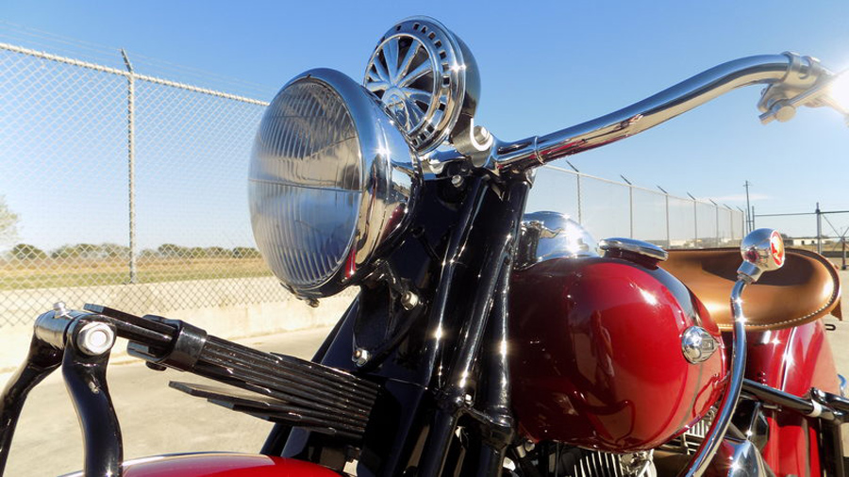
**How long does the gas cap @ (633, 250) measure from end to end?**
3.2 inches.

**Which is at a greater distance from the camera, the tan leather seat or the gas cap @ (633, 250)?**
The tan leather seat.

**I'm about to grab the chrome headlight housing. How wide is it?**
8.3 inches.

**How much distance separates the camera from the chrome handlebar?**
26.7 inches.

